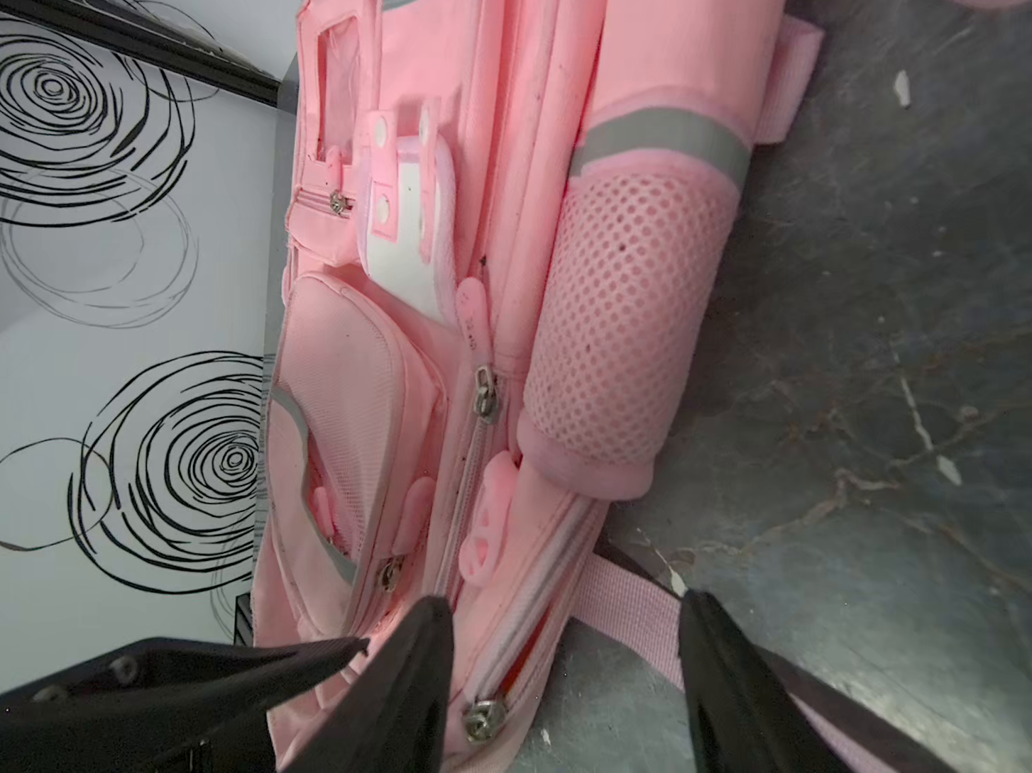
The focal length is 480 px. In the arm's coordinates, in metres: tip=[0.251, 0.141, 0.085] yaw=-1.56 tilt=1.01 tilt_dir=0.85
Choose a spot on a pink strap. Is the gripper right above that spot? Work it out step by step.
Pink strap: at (633, 607)
Going straight down, the gripper lands at: (748, 545)
Offset right in the image ≈ -0.043 m
Offset up in the image ≈ -0.028 m
Image right, in the arm's axes = (cos(yaw), sin(yaw)) = (cos(-1.56), sin(-1.56)) = (0.011, -1.000)
Image up, in the arm's axes = (-sin(yaw), cos(yaw)) = (1.000, 0.011)
Move = offset right × image right + offset up × image up = -0.043 × (0.011, -1.000) + (-0.028) × (1.000, 0.011) = (-0.028, 0.043) m
Target = tip + move = (0.251, 0.141) + (-0.028, 0.043) = (0.223, 0.184) m
Length of the move = √((-0.028)² + 0.043²) = 0.051 m
Lined up (within 0.02 m)? 0.051 ≥ 0.02, so no
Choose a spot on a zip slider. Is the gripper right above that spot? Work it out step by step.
Zip slider: at (484, 718)
Going straight down, the gripper lands at: (748, 545)
Offset right in the image ≈ -0.050 m
Offset up in the image ≈ -0.043 m
Image right, in the arm's axes = (cos(yaw), sin(yaw)) = (cos(-1.56), sin(-1.56)) = (0.011, -1.000)
Image up, in the arm's axes = (-sin(yaw), cos(yaw)) = (1.000, 0.011)
Move = offset right × image right + offset up × image up = -0.050 × (0.011, -1.000) + (-0.043) × (1.000, 0.011) = (-0.044, 0.050) m
Target = tip + move = (0.251, 0.141) + (-0.044, 0.050) = (0.207, 0.191) m
Length of the move = √((-0.044)² + 0.050²) = 0.067 m
Lined up (within 0.02 m)? 0.067 ≥ 0.02, so no
